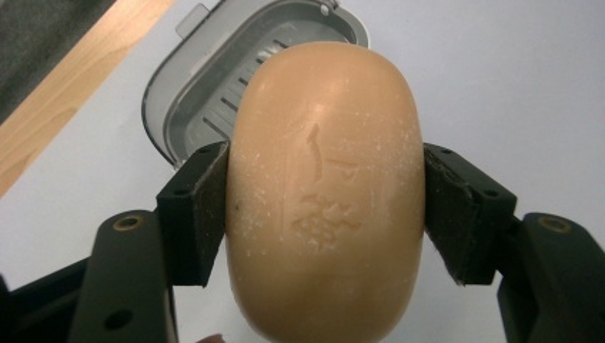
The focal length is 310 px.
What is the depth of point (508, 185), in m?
0.19
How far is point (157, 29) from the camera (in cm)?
23.5
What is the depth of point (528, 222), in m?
0.07
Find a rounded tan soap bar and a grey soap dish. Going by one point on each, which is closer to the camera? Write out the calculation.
Rounded tan soap bar: pixel (326, 175), depth ≈ 8.1 cm
Grey soap dish: pixel (250, 27), depth ≈ 18.7 cm
Depths: 8.1 < 18.7
Closer: rounded tan soap bar
